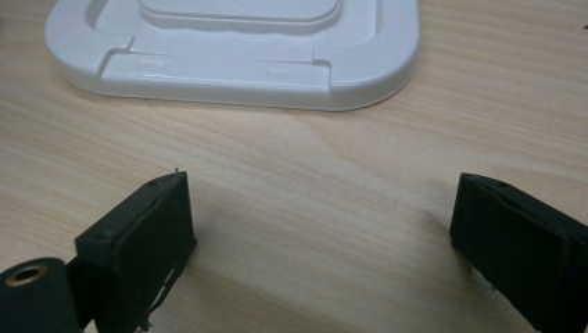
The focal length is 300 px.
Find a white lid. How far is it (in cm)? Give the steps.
Location: (316, 54)
Endpoints: (54, 55), (413, 55)
Apparent span = 413 - 54 = 359 px
True span: about 14.7 cm
Distance = focal length * true span / apparent span = 300 * 14.7 / 359 = 12.3 cm
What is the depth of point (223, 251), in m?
0.098
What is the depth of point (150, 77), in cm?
12.0
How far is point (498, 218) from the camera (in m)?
0.070
